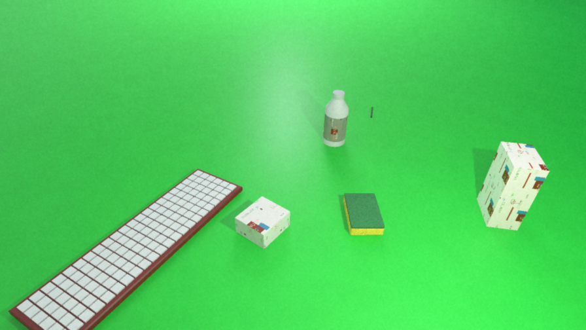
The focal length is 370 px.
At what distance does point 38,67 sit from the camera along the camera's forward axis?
54.20 inches

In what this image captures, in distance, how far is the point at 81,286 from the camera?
61.4 centimetres

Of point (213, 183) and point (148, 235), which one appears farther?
point (213, 183)

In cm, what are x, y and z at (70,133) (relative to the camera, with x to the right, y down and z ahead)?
(-60.6, -8.7, 101.7)

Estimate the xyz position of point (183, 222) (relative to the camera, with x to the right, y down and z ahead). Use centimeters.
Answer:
(-21.6, 11.3, 73.4)

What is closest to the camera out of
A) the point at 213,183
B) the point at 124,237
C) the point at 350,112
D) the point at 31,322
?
the point at 31,322

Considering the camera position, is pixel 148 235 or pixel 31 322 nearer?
pixel 31 322

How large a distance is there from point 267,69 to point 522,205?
0.989 metres

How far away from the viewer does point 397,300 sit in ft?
2.053

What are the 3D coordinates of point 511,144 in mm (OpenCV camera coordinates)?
(436, -41, 742)

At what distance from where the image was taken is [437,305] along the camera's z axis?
2.033 ft

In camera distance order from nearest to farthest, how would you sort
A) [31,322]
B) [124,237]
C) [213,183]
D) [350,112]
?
1. [31,322]
2. [124,237]
3. [213,183]
4. [350,112]

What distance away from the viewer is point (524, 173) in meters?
0.685

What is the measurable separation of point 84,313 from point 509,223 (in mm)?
789

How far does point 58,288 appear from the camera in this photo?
60.7 centimetres

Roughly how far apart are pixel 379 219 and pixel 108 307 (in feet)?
1.655

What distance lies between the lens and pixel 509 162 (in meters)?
0.704

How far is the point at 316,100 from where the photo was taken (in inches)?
47.94

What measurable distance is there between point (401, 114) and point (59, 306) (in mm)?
980

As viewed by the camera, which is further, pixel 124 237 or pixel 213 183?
pixel 213 183

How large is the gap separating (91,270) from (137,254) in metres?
0.076

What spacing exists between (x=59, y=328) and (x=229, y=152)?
1.732ft

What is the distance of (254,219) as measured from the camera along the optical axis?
0.715m
